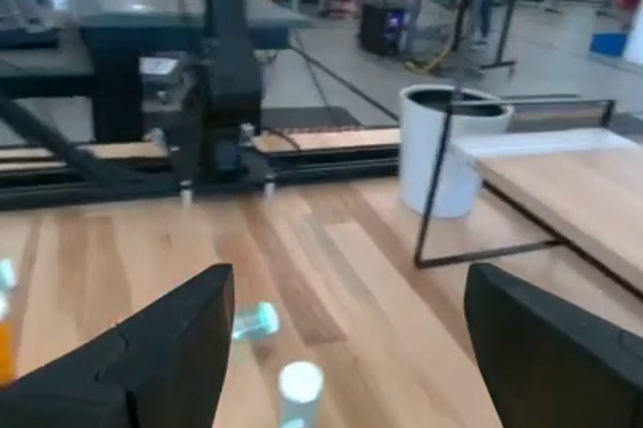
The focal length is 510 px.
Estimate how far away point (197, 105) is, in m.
0.629
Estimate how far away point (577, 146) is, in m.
0.490
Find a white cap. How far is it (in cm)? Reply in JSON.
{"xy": [303, 374], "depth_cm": 32.5}
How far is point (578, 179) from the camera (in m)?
0.420
